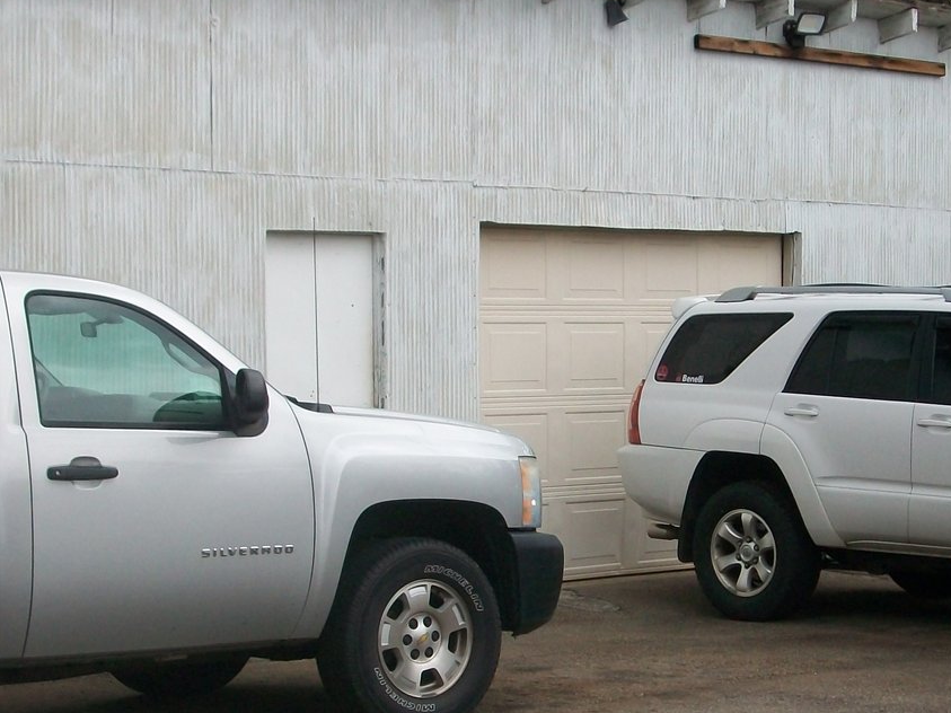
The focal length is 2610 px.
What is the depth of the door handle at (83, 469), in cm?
927.4
